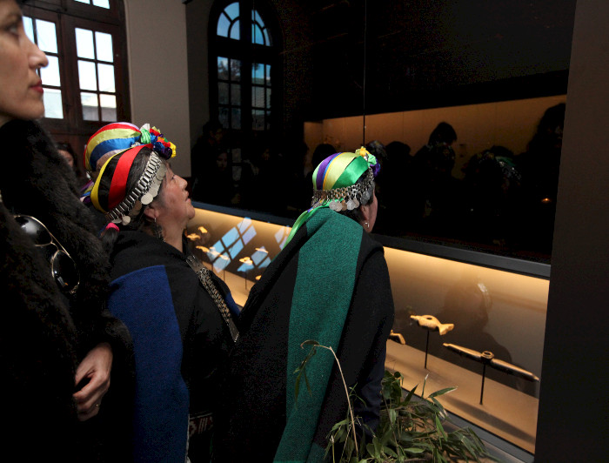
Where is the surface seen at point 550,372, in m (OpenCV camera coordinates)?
(0.57, 0.33, 0.84)

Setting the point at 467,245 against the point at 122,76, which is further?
the point at 122,76

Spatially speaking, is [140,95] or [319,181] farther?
[140,95]

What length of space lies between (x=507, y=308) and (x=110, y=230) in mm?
1811

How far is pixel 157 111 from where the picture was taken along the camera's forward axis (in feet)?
14.0

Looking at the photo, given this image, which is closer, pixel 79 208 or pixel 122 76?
pixel 79 208

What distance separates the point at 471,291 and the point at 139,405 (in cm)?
168

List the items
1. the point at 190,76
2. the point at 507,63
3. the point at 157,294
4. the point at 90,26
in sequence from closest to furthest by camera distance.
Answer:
the point at 157,294 → the point at 507,63 → the point at 90,26 → the point at 190,76

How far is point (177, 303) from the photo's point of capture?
1107mm

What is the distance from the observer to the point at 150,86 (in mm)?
4078

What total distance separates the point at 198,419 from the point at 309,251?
2.43 feet

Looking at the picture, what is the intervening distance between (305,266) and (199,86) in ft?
13.1

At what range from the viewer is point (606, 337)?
0.75 metres

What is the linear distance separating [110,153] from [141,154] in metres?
0.77

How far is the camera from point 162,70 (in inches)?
162

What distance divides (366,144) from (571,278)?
1875mm

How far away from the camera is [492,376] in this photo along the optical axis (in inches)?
72.9

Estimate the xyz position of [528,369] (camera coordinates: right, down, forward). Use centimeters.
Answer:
(107, 66, 171)

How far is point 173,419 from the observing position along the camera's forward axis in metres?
1.06

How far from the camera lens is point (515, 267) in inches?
65.1

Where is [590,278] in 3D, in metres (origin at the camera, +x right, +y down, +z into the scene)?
(0.60, 0.10, 0.76)

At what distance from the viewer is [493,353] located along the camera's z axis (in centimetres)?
185

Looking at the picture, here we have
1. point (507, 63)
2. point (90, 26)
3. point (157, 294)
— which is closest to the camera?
point (157, 294)
